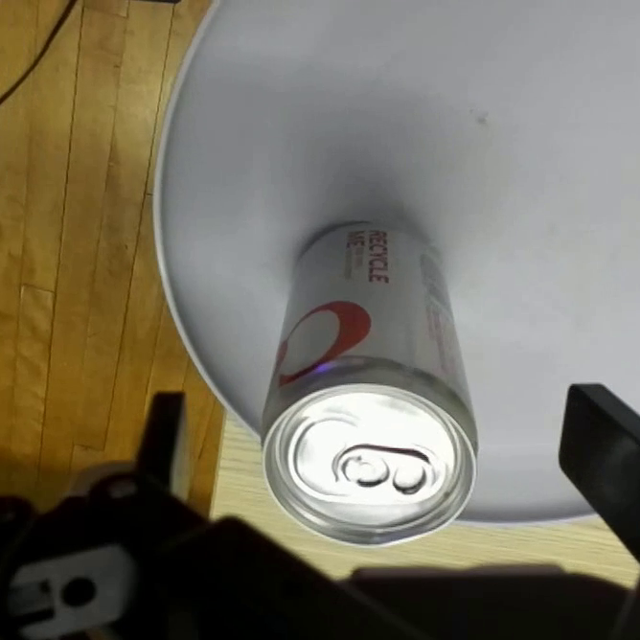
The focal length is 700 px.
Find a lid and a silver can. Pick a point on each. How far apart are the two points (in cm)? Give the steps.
Lid: pixel (371, 470), depth ≈ 18.1 cm
Silver can: pixel (377, 375), depth ≈ 17.6 cm
Gap across the image ≈ 2.5 cm
Depth gap = 18.1 - 17.6 = 0.5 cm
Distance = √(gap across the image² + depth gap²) = √(2.5² + 0.5²) = 2.5 cm
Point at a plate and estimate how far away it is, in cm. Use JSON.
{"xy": [631, 249], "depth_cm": 24.8}
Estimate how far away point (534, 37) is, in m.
0.22
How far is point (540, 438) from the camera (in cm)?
28.9
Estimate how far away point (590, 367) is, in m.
0.27
